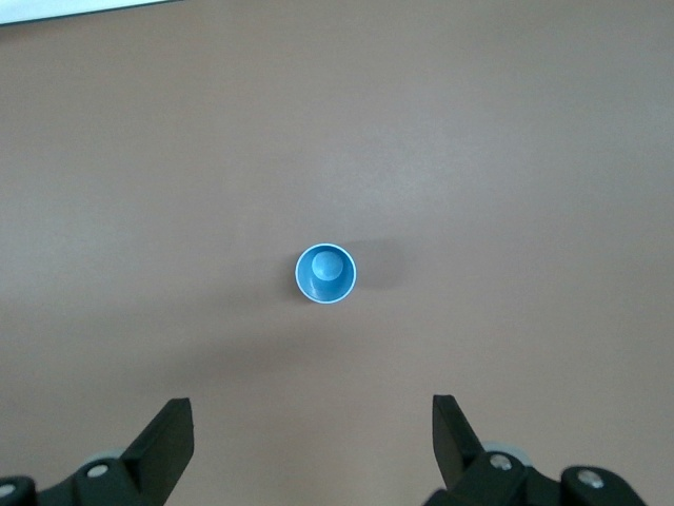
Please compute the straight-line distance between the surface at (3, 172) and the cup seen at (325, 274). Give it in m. 0.516 m
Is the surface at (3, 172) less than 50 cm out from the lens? Nope
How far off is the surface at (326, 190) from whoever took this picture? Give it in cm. 61.6 cm
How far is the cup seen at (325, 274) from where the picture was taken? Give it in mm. 620 mm
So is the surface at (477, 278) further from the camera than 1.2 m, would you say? Nope
